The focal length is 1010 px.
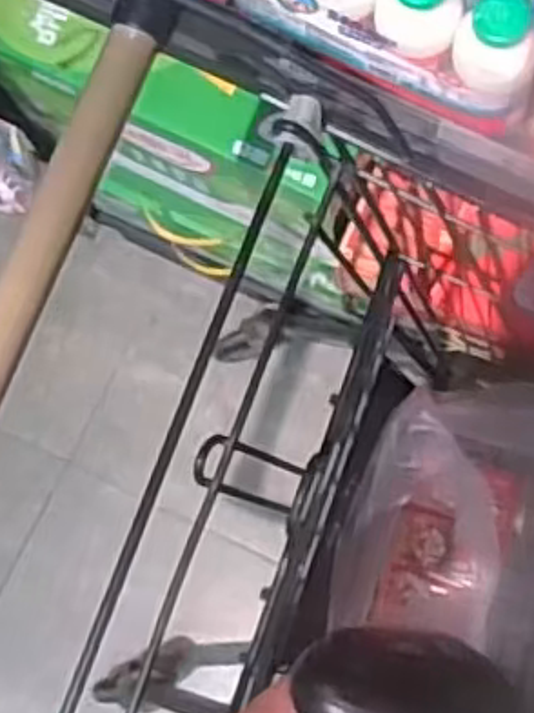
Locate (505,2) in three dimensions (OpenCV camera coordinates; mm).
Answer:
(137, -203, 556)

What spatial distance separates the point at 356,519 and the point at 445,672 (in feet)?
0.967

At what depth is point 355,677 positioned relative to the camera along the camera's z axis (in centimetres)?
39.6

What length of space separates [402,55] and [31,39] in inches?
14.76

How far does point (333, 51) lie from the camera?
638mm

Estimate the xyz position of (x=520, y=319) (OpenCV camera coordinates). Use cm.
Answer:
(23.1, -3.4, 89.9)

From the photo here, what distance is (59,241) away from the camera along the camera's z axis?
0.510 m

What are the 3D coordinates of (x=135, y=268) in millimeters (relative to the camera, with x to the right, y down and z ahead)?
(-173, -120, 1391)

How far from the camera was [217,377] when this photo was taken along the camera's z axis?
1.362 m

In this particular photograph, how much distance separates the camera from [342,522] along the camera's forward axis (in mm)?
718

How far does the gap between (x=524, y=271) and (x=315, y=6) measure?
0.368 m

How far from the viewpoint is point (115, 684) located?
1.266m

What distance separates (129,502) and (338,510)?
0.697 meters

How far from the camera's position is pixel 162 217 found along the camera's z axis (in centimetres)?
115.1

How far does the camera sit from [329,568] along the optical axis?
0.701m

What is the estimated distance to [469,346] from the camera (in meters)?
0.914
